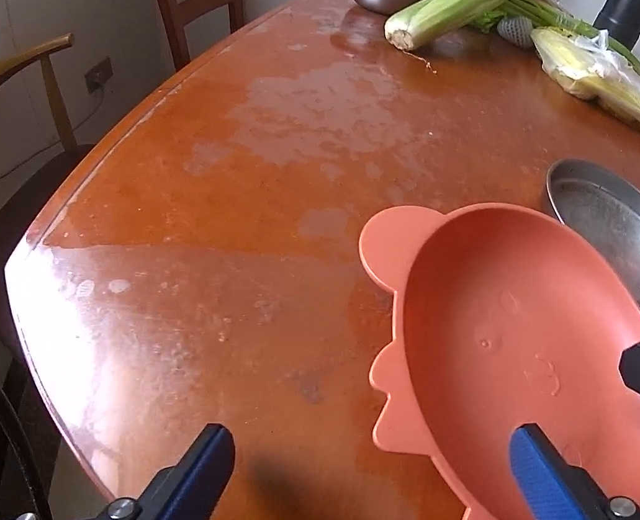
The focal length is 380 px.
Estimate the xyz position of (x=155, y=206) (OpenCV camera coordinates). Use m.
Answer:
(-0.088, -0.030, 0.189)

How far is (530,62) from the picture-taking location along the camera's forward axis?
423 millimetres

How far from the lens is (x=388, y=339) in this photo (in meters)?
0.150

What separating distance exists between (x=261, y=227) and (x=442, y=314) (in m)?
0.094

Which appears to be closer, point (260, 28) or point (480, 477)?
point (480, 477)

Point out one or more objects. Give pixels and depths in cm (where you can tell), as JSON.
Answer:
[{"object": "black flask", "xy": [627, 8]}, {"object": "steel pan", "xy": [621, 244], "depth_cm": 20.4}, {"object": "wooden table", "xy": [230, 213], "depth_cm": 18.8}]

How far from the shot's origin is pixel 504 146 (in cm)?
25.6

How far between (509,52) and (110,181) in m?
0.504

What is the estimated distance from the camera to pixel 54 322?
14.5cm

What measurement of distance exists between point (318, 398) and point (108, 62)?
1.215 m

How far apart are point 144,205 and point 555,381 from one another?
0.721 ft

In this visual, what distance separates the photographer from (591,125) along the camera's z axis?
32.6 centimetres

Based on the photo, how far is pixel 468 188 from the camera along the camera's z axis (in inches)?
8.55

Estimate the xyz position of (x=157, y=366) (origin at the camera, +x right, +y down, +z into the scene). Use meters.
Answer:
(-0.065, 0.039, 0.137)

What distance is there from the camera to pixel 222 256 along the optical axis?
0.561 feet

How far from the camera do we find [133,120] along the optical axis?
0.244m

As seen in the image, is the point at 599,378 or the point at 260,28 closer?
the point at 599,378

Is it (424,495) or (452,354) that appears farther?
(452,354)
